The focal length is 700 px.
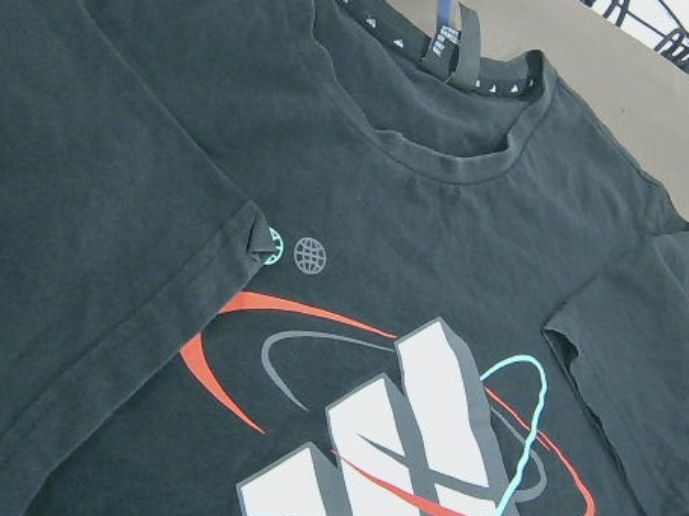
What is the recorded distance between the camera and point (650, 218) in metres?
0.505

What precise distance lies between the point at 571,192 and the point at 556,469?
17.6cm

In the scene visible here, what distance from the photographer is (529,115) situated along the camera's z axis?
44.6 centimetres

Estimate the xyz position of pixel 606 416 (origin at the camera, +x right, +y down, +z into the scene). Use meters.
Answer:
(0.156, 0.095, 0.422)

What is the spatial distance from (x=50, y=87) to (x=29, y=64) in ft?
0.036

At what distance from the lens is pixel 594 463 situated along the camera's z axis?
413mm

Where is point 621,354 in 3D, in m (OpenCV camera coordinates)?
(0.174, 0.061, 0.442)

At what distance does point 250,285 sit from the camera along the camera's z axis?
12.16 inches

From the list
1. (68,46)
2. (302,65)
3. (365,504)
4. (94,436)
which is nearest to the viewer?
(94,436)

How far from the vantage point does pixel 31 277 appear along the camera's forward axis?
25.6 centimetres

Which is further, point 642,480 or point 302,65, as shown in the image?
point 642,480

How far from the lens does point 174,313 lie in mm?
282

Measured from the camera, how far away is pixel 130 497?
261 mm

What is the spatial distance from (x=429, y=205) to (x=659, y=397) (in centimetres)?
20.5

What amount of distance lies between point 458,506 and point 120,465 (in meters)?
0.168

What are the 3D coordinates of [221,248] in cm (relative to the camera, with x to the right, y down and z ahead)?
(-5.2, -0.4, 30.1)

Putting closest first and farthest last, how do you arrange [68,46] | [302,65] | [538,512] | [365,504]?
1. [68,46]
2. [365,504]
3. [302,65]
4. [538,512]

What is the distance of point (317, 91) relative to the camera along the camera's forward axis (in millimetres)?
352

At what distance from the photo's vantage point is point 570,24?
514 millimetres

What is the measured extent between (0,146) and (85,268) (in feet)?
0.177

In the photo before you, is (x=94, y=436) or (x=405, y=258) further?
(x=405, y=258)

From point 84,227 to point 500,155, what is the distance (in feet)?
0.809

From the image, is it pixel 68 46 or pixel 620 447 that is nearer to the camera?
pixel 68 46
